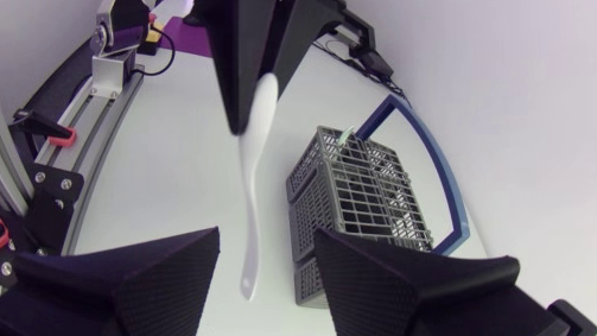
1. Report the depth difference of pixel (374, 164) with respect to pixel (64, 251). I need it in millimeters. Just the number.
176
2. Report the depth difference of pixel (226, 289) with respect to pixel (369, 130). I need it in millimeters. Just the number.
-89
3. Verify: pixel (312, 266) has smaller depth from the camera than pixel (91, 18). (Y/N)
Y
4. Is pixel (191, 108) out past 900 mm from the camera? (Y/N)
N
